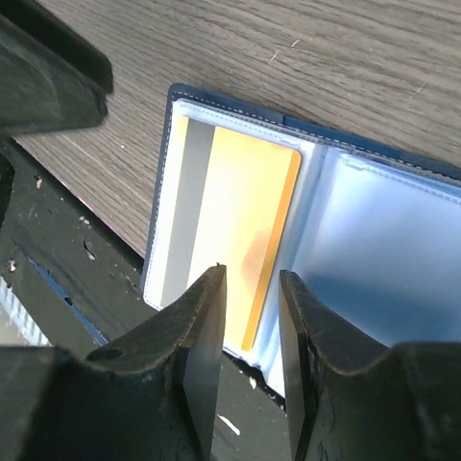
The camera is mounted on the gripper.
The card holder at x=439, y=254 sits twelve centimetres from the camera.
Lining my fingers up with the card holder at x=439, y=254 takes a sideways move of six centimetres right.
